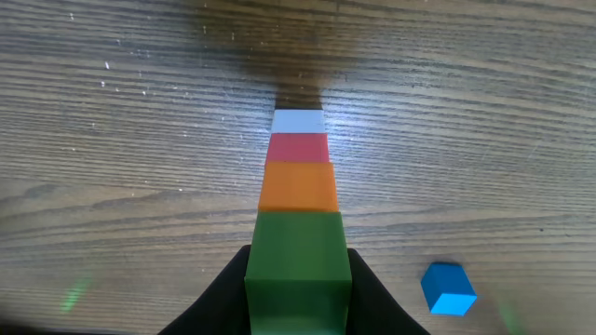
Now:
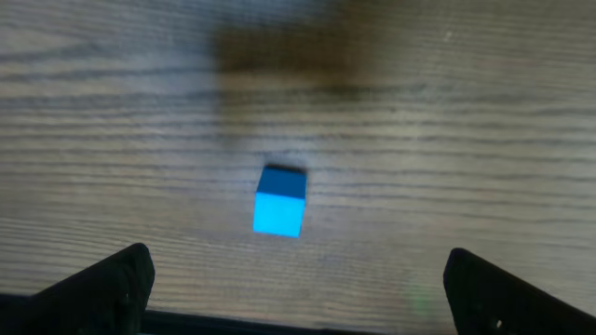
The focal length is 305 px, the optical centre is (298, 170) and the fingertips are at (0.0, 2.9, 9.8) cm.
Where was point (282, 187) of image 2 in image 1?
[450, 280]
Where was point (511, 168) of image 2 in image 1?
out of view
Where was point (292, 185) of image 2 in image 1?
[457, 277]
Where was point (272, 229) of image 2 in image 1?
[444, 311]
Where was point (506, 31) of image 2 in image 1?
out of view
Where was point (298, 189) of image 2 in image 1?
[463, 281]
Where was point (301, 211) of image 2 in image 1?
[471, 302]
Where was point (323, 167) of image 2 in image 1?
[476, 262]
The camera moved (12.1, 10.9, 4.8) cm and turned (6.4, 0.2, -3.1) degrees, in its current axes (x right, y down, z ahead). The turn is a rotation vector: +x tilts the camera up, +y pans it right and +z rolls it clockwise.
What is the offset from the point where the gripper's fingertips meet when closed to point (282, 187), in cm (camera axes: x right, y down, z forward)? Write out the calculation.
Match in image 1: (450, 280)
Lens distortion: small
With the camera's turn undone = (450, 280) rotated by (-6.4, -0.2, 3.1) degrees = (449, 329)
Disparity in x = 449 - 282 = 167 px
Pixels from centre = 449 - 298 = 151 px
Depth = (focal length * move right - pixels from centre * move ahead) / disparity = (305 * 12.1 - 151 * 4.8) / 167 = (3690.5 - 724.8) / 167 = 2965.7 / 167 = 17.8 cm
Right of the camera = (x - centre x) * depth / focal length = (282 - 298) * 17.8 / 305 = -0.9 cm
Down from the camera = (y - centre y) * depth / focal length = (187 - 170) * 17.8 / 305 = 1.0 cm
From the fingertips = (right, down, depth) - fingertips = (-0.9, 1.0, 17.8) - (0.0, 2.9, 9.8) = (-0.9, -1.9, 8.0) cm
Would closing now pinch that exact spot? no
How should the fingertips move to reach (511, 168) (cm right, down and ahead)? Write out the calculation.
Match in image 1: out of view, so can't triangulate
Depth by eye ~ 17.8 cm
Right of the camera ~ 12.6 cm
Down from the camera ~ -0.1 cm
From the fingertips = (right, down, depth) - fingertips = (12.6, -0.1, 17.8) - (0.0, 2.9, 9.8) = (12.6, -3.0, 8.0) cm
Would closing now pinch that exact spot? no
